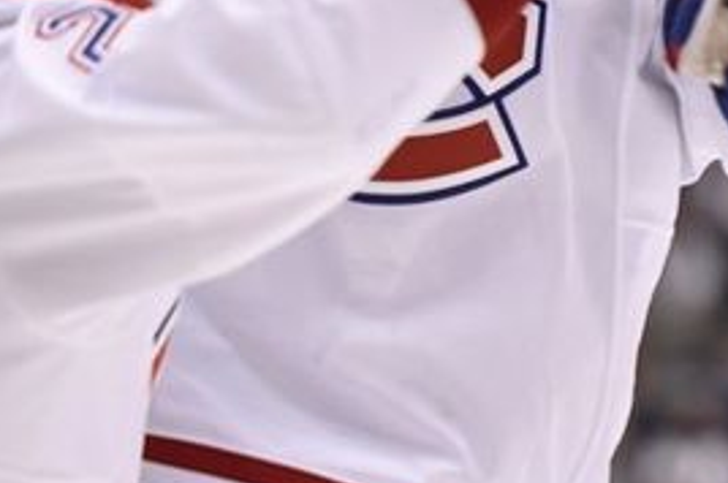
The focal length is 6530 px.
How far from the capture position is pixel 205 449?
539cm

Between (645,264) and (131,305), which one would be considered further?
(645,264)

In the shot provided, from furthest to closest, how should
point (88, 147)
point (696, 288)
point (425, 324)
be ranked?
1. point (696, 288)
2. point (425, 324)
3. point (88, 147)

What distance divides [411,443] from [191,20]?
1.40m

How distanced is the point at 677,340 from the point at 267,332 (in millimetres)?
10015

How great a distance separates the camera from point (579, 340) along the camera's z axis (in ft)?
18.0

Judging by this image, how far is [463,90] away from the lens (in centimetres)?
540

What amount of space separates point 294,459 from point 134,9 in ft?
3.76

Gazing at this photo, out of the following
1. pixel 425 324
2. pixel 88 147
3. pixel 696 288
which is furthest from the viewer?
pixel 696 288

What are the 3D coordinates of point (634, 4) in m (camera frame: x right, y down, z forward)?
(0.23, -0.20, 5.49)

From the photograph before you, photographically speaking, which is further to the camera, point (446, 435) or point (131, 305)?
point (446, 435)

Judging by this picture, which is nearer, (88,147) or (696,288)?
(88,147)

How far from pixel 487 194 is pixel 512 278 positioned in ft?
0.24

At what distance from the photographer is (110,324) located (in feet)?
14.1

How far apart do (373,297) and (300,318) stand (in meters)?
0.06

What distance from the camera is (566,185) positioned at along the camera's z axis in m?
5.44

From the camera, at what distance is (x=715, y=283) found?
15458mm

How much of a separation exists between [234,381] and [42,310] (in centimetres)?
126

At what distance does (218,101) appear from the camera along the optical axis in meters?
4.03

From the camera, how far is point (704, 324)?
1536 cm

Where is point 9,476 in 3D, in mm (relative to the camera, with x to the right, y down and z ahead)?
(-233, 154, 4292)

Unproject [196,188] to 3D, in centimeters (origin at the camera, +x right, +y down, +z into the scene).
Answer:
(-10, -3, 407)

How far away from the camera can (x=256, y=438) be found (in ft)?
17.6
